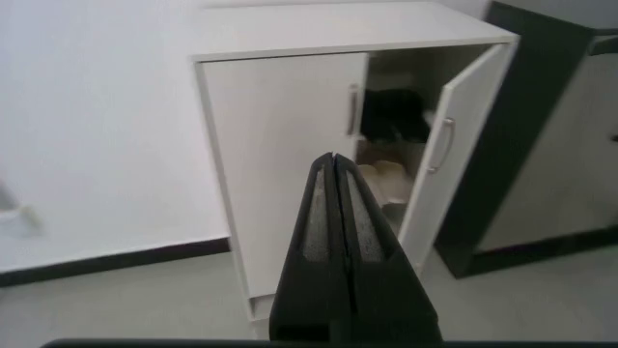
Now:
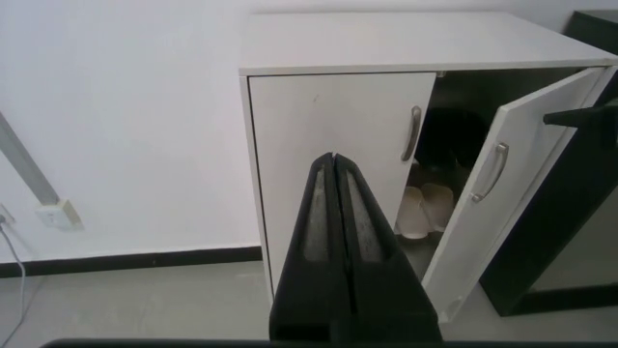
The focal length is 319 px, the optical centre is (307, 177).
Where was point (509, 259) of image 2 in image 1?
[458, 225]
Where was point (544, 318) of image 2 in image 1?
[492, 276]
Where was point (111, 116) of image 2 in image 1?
[67, 116]
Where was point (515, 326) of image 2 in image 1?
[468, 286]
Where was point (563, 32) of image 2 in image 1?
[481, 17]
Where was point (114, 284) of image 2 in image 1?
[83, 288]
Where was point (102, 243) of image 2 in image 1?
[67, 247]
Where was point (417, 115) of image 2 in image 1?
[355, 92]
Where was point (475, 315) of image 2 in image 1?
[434, 280]
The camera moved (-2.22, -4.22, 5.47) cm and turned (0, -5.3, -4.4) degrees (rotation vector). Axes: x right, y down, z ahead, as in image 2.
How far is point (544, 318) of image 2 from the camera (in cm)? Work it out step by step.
Match in image 1: (492, 276)
Lens distortion: small
Corrected for the turn = (492, 276) rotated by (0, 5.3, 4.4) degrees = (525, 298)
Shift in y = 298 - 318 = -20 px
Pixels from centre = 298 - 177 = 121 px
Depth = (focal length * move down - pixels from centre * move ahead) / shift = (319 * (-4.22) - 121 * 5.47) / (-20) = (-1346.18 - 661.87) / (-20) = -2008.05 / (-20) = 100.4 cm
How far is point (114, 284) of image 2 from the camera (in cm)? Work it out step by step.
Match in image 1: (83, 288)
Lens distortion: small
Corrected for the turn = (83, 288) rotated by (0, 5.3, 4.4) degrees = (117, 266)
Shift in y = 266 - 284 = -18 px
Pixels from centre = 266 - 177 = 89 px
Depth = (focal length * move down - pixels from centre * move ahead) / shift = (319 * (-4.22) - 89 * 5.47) / (-18) = (-1346.18 - 486.83) / (-18) = -1833.01 / (-18) = 101.8 cm
